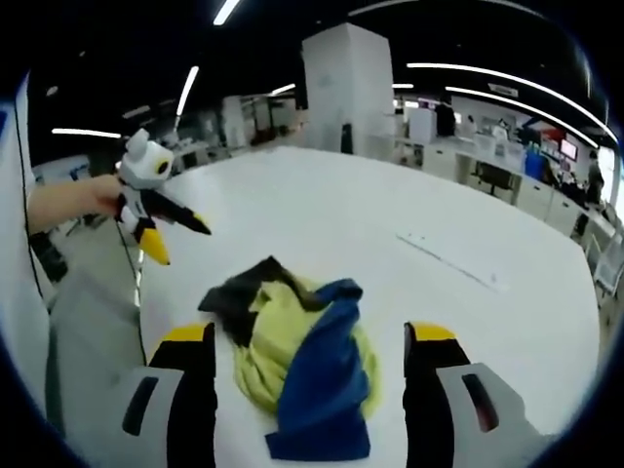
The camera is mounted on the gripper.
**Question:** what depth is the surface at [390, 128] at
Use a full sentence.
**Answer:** In camera coordinates, the surface at [390, 128] has a depth of 221.2 cm.

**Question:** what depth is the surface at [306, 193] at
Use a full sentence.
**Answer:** In camera coordinates, the surface at [306, 193] has a depth of 72.3 cm.

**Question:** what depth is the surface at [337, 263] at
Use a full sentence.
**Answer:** In camera coordinates, the surface at [337, 263] has a depth of 39.7 cm.

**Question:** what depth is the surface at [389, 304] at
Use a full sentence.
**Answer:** In camera coordinates, the surface at [389, 304] has a depth of 29.7 cm.

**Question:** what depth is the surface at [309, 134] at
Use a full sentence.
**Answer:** In camera coordinates, the surface at [309, 134] has a depth of 323.1 cm.

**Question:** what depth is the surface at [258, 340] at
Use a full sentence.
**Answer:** In camera coordinates, the surface at [258, 340] has a depth of 20.4 cm.

